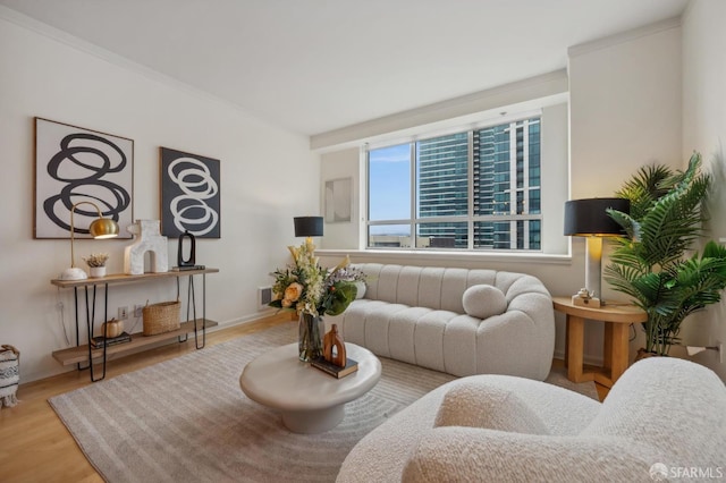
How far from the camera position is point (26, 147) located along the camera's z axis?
2291 millimetres

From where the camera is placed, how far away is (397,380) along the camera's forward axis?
2.33 metres

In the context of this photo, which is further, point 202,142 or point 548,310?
point 202,142

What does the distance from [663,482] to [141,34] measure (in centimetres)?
366

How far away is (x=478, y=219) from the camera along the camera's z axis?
3826 millimetres

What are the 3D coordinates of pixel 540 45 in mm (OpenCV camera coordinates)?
(1555, -1714, 2588)

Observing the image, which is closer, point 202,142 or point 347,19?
point 347,19

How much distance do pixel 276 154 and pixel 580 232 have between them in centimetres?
381

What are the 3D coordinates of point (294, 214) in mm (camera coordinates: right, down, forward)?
(-1090, -423, 4691)

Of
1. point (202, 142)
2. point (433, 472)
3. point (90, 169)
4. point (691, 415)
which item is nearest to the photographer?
point (433, 472)

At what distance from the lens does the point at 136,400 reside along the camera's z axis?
6.64 feet

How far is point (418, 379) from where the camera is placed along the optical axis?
2352 millimetres

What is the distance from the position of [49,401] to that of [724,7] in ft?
16.0

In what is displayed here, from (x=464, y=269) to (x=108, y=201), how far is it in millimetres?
3540

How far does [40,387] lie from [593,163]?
4809 mm

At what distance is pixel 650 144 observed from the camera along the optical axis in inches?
93.9

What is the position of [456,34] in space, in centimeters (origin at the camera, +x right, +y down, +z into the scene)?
(77, -170, 243)

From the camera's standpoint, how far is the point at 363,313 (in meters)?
2.86

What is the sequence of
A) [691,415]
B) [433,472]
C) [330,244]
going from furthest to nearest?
1. [330,244]
2. [691,415]
3. [433,472]

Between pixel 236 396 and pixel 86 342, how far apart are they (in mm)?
1592

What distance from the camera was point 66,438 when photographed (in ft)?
5.49

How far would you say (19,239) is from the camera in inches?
89.0

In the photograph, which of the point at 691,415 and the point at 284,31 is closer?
the point at 691,415
